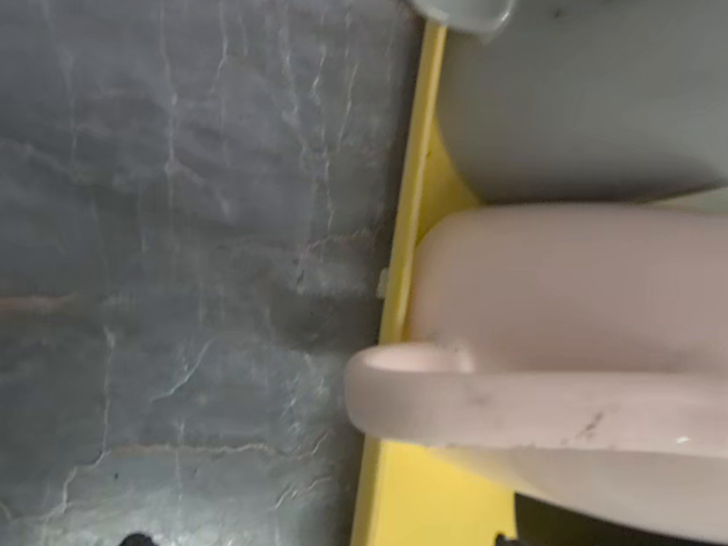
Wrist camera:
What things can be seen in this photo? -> There is a pink mug, a yellow bin, a smooth grey item, part of a whitish rounded item, and a dark grey surface with pale veins.
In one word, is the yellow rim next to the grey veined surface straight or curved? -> Straight
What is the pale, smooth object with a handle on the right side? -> It looks like a pink mug.
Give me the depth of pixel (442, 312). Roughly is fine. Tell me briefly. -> Looks like 158 mm.
